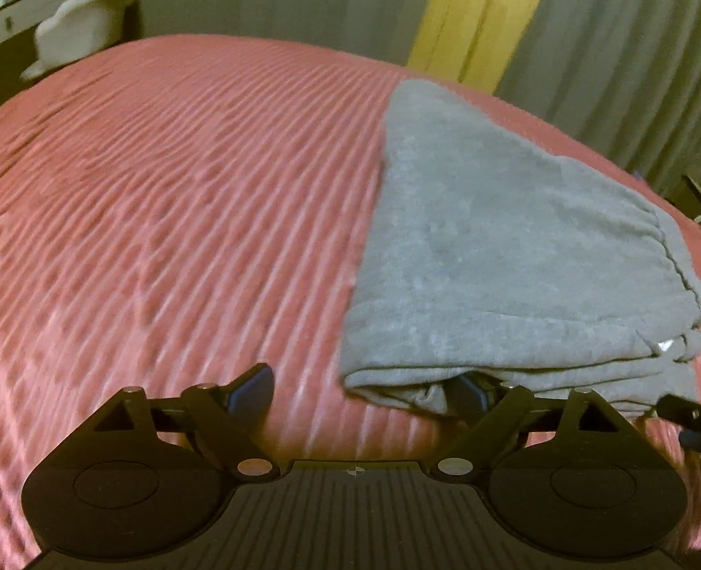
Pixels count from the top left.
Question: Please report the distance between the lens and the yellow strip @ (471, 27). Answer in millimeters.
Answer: ~878mm

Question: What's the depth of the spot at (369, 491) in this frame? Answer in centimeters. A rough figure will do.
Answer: ~6cm

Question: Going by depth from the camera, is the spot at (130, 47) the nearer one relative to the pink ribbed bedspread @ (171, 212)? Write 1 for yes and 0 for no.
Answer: 0

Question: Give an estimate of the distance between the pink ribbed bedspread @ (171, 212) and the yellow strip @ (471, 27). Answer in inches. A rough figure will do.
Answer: ~47in

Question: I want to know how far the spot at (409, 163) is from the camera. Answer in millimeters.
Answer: ~195mm

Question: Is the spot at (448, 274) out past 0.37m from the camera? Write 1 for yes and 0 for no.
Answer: 0

